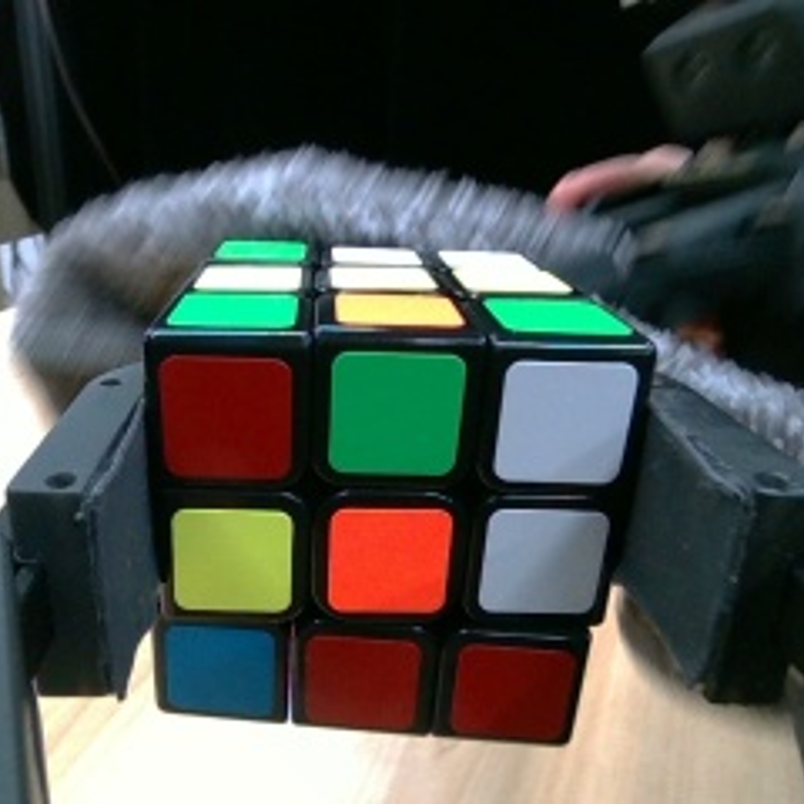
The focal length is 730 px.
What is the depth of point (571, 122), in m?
1.028
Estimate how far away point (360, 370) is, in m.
0.080
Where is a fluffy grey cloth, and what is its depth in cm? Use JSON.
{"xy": [306, 192], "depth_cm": 14.0}
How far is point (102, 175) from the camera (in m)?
1.502
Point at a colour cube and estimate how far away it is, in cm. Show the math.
Position in the image: (396, 390)
Endpoints: (152, 470), (627, 505)
Size in the image = √((627 - 152)² + (505 - 470)²) = 476 px
Physical size ≈ 5.4 cm
Depth = focal length · physical size / size in the image = 730 · 5.4 / 476 = 8.3 cm
